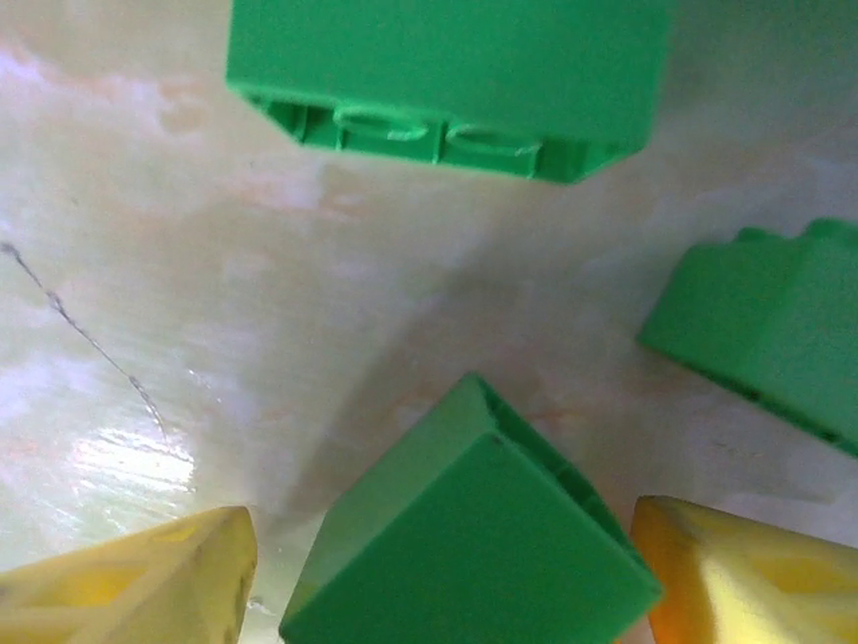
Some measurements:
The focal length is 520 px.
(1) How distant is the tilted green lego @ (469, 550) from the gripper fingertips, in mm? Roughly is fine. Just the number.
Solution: 32
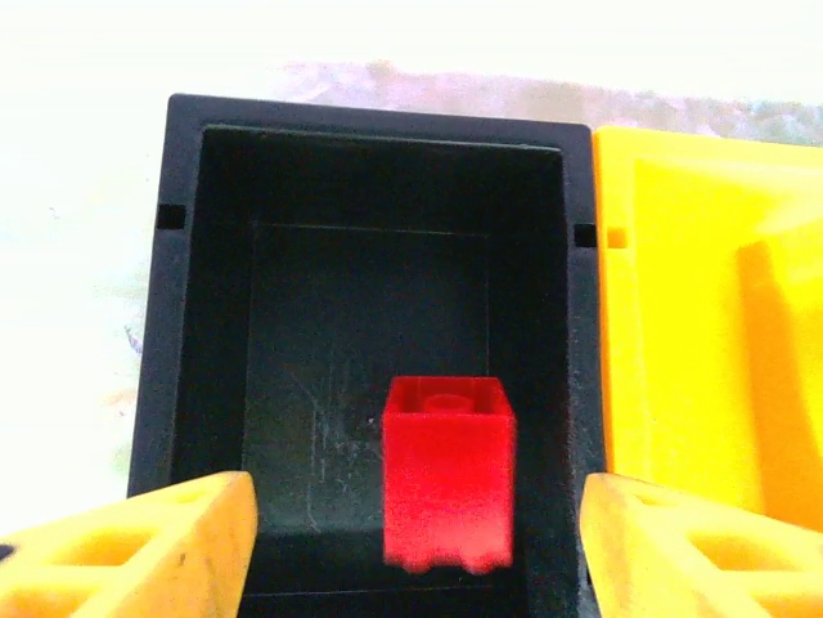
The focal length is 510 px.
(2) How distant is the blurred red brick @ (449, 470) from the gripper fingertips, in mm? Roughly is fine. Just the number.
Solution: 33
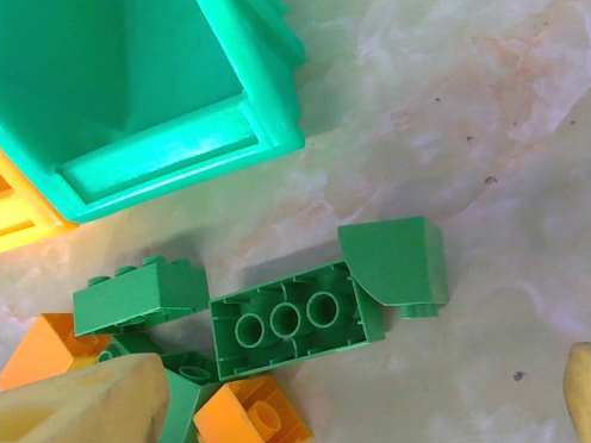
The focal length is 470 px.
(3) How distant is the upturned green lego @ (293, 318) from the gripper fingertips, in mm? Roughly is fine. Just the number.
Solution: 95
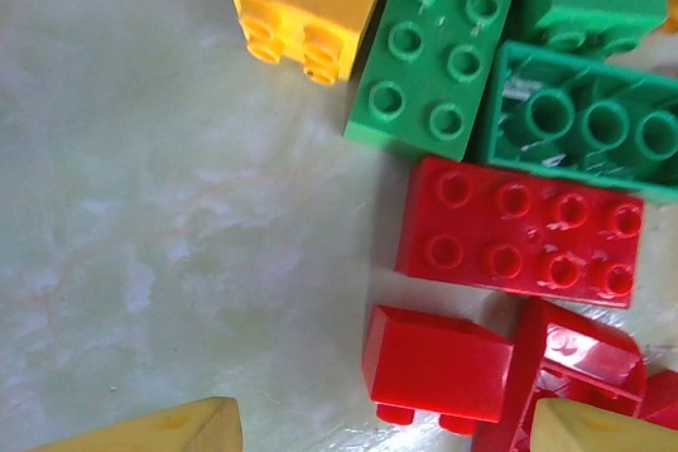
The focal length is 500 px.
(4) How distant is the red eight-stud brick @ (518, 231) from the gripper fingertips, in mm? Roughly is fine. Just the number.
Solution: 58
